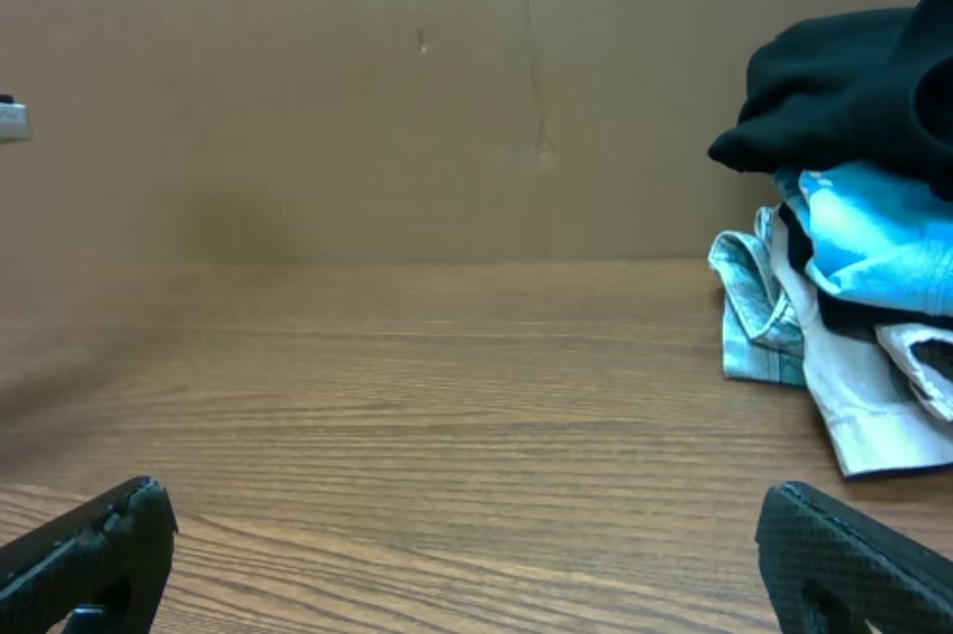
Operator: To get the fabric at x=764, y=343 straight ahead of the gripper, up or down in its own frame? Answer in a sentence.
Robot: In the end effector's frame, pointing straight at the fabric at x=764, y=343 requires the gripper to move down.
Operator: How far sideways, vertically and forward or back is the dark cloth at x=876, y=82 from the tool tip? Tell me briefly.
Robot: Approximately 19.6 centimeters right, 3.5 centimeters up and 24.1 centimeters forward.
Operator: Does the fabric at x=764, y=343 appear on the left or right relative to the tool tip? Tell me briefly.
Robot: Easy: right.
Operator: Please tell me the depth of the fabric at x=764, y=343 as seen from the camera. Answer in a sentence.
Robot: It's roughly 39.2 centimeters from the lens.
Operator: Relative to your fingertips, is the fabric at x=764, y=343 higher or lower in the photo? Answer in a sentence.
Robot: In the photo, the fabric at x=764, y=343 appears higher than the fingertips.
